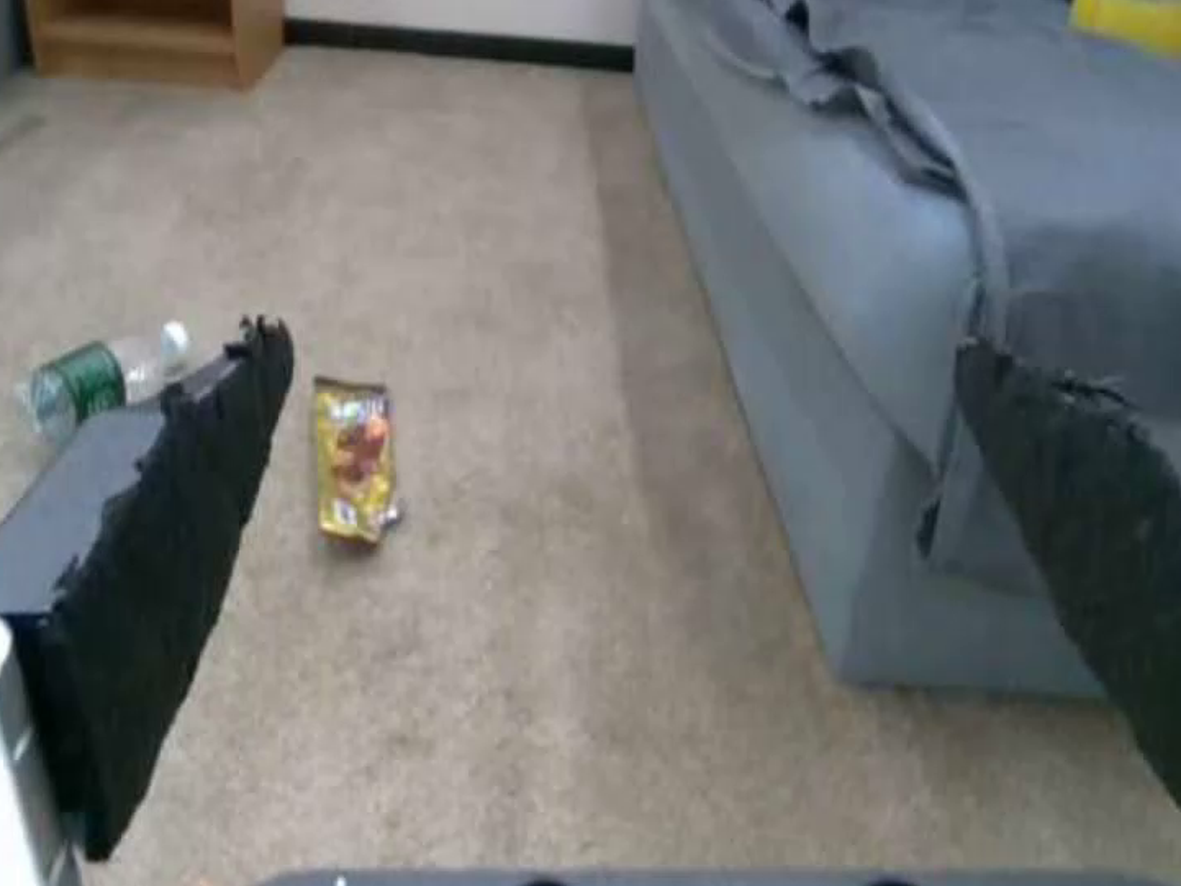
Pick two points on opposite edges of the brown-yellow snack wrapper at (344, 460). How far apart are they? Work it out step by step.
Physical size ≈ 7.2 cm
Edge pixels: (316, 462), (394, 458)
Apparent size = √((394 − 316)² + (462 − 458)²) = 78 px
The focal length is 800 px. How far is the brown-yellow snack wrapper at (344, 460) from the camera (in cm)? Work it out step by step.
Distance = focal length × physical size / apparent size = 800 × 7.2 / 78 = 73.8 cm
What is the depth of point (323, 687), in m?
0.581
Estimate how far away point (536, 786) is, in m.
0.538
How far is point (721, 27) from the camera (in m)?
0.915
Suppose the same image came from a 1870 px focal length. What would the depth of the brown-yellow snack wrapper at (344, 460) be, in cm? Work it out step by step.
Distance = focal length × physical size / apparent size = 1870 × 7.2 / 78 = 172.6 cm
